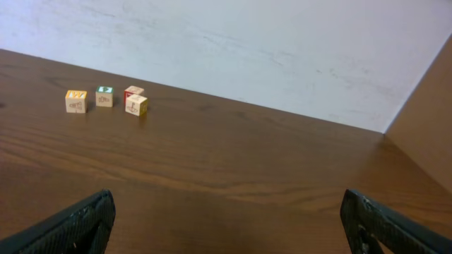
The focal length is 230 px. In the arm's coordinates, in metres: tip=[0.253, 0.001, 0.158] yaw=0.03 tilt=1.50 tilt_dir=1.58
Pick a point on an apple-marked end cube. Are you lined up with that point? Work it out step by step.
Apple-marked end cube: pixel (135, 101)
Where the gripper would land if lowered vertically: below the picture
Offset right in the picture ≈ -0.148 m
Offset up in the picture ≈ 0.342 m
Picture right, in the arm's axes = (cos(yaw), sin(yaw)) = (cos(0.03), sin(0.03)) = (1.000, 0.030)
Picture up, in the arm's axes = (-sin(yaw), cos(yaw)) = (-0.030, 1.000)
Move = offset right × picture right + offset up × picture up = -0.148 × (1.000, 0.030) + 0.342 × (-0.030, 1.000) = (-0.158, 0.338) m
Goal = tip + move = (0.253, 0.001) + (-0.158, 0.338) = (0.095, 0.339) m
Distance to move = √((-0.158)² + 0.338²) = 0.373 m
Lined up (within 0.02 m)? 0.373 ≥ 0.02, so no
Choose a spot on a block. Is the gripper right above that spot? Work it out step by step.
Block: pixel (104, 91)
Where the gripper would land if lowered vertically: below the picture
Offset right in the picture ≈ -0.210 m
Offset up in the picture ≈ 0.347 m
Picture right, in the arm's axes = (cos(yaw), sin(yaw)) = (cos(0.03), sin(0.03)) = (1.000, 0.030)
Picture up, in the arm's axes = (-sin(yaw), cos(yaw)) = (-0.030, 1.000)
Move = offset right × picture right + offset up × picture up = -0.210 × (1.000, 0.030) + 0.347 × (-0.030, 1.000) = (-0.220, 0.341) m
Goal = tip + move = (0.253, 0.001) + (-0.220, 0.341) = (0.033, 0.342) m
Distance to move = √((-0.220)² + 0.341²) = 0.406 m
Lined up (within 0.02 m)? 0.406 ≥ 0.02, so no
